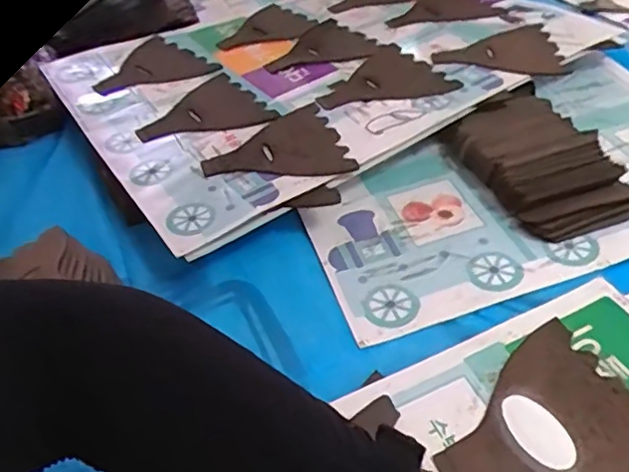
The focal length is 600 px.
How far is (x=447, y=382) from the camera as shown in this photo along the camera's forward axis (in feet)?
1.273

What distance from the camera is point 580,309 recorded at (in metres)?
0.414

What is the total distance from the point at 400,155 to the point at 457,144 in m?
0.052

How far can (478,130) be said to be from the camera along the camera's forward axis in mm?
537

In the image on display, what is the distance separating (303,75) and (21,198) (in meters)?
0.310

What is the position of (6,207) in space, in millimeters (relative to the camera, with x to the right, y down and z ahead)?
(-294, -27, 572)

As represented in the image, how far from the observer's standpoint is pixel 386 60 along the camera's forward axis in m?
0.642

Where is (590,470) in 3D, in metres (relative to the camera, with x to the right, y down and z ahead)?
(0.155, 0.131, 0.336)

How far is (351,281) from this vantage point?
0.465 meters

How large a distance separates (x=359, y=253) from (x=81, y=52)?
504 mm

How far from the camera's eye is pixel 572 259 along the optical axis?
45.3 centimetres

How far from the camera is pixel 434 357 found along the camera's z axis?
401 millimetres

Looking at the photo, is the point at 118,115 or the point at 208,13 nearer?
the point at 118,115

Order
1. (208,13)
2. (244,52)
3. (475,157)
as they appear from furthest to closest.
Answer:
(208,13)
(244,52)
(475,157)

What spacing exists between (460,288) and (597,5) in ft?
1.617

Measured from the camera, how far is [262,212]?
0.479 m

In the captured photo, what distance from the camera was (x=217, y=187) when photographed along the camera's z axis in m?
0.507

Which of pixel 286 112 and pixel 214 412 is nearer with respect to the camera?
pixel 214 412

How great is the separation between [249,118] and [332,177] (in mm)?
127

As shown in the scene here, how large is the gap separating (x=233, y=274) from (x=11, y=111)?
1.206 feet

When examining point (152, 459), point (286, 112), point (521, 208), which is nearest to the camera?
point (152, 459)

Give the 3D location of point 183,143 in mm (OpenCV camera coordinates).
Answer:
(-126, -89, 577)
